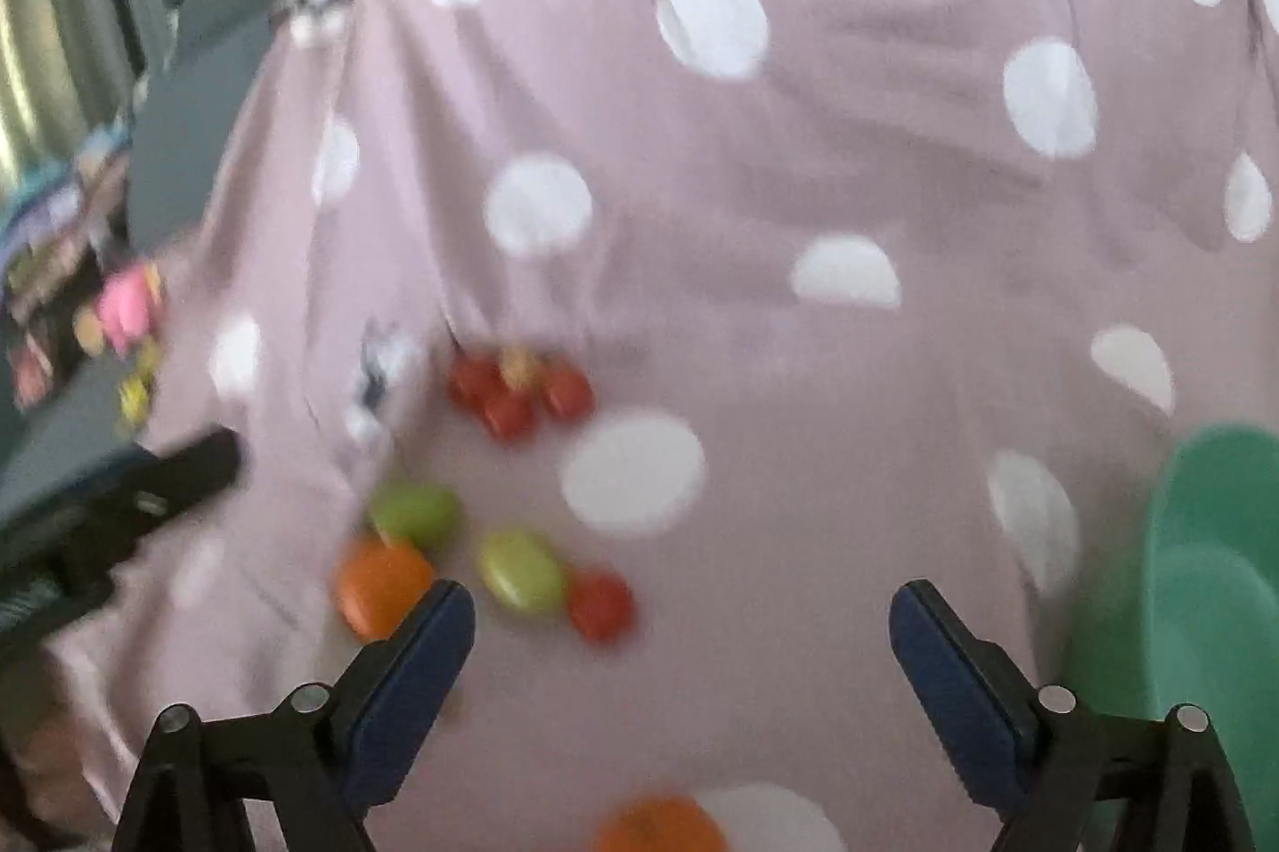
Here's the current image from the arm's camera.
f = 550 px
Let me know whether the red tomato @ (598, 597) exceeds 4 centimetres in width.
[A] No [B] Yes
[A] No
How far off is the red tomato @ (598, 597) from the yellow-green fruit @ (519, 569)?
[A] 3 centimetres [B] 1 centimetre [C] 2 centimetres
[A] 3 centimetres
